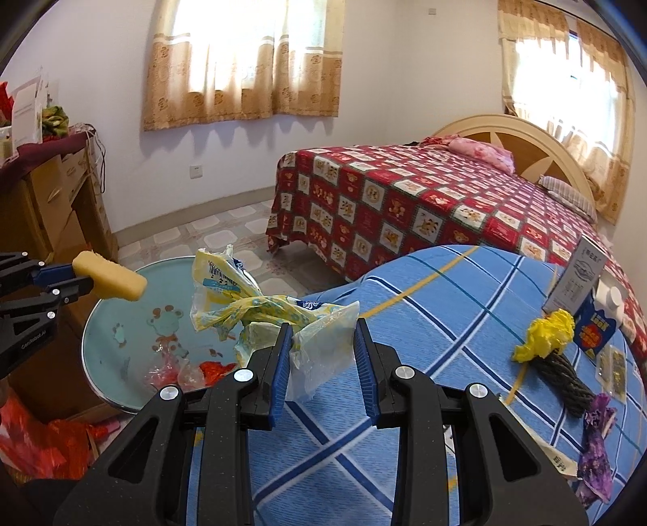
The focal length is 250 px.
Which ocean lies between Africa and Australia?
The Indian Ocean lies between Africa and Australia.
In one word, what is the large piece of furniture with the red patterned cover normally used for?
Sleeping
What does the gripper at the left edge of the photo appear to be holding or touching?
It appears to be holding or touching a pale yellow, rounded block.
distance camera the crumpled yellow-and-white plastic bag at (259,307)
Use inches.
5 in.
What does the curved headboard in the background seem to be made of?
The headboard seems to be made of wood.
